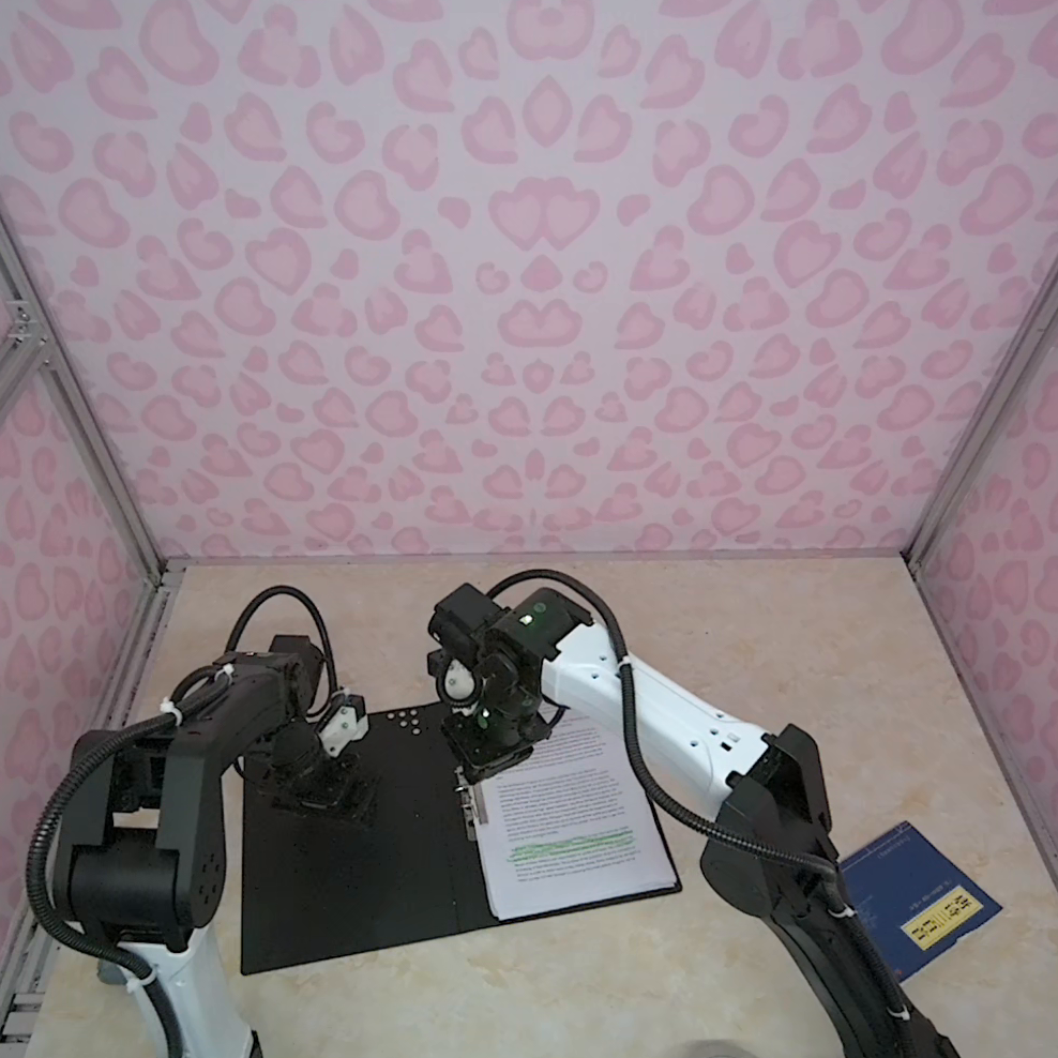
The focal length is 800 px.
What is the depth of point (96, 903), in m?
0.506
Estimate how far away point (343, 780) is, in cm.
85.2
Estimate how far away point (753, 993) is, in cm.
83.5
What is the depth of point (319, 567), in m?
1.225
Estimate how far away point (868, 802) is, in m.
0.972
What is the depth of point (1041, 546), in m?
1.011
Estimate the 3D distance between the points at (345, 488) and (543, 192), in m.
0.478
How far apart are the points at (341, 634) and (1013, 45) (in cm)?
98.9
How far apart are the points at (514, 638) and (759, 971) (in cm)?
48.3
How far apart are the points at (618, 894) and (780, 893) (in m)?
0.329
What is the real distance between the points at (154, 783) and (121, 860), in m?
0.060
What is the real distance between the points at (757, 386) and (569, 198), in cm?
35.0
